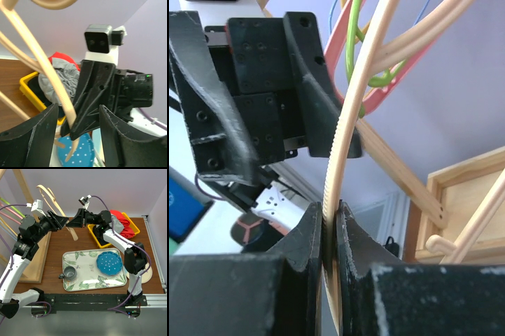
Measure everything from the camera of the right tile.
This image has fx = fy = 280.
Next: point (233, 62) or point (169, 86), which is closer to the camera?
Answer: Point (233, 62).
Point (275, 199) — depth (millimeters)?
Answer: 554 mm.
What is the distance between the camera and point (363, 247) (millimeters)?
Answer: 82 mm.
